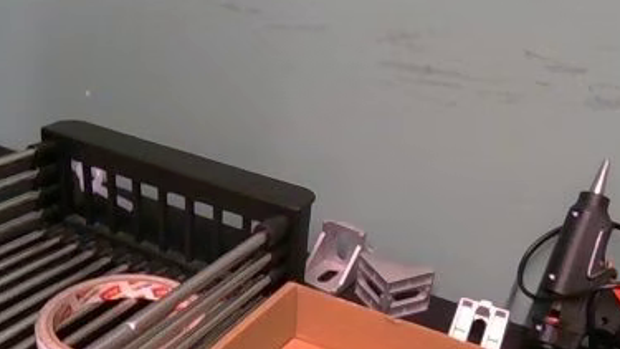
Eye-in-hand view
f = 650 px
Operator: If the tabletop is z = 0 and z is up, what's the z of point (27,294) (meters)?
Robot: About 0.000 metres
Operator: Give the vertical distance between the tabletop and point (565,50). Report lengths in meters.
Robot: About 0.183 metres
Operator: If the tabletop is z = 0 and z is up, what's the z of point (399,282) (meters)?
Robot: About 0.021 metres
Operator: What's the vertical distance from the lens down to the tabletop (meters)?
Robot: About 0.253 metres
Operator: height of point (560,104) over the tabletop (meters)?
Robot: About 0.151 metres
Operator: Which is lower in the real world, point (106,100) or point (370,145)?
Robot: Point (106,100)
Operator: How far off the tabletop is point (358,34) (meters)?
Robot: About 0.164 metres
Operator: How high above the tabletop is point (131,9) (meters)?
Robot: About 0.142 metres
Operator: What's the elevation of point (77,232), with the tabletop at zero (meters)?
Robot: About 0.000 metres
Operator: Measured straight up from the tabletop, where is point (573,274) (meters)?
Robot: About 0.067 metres
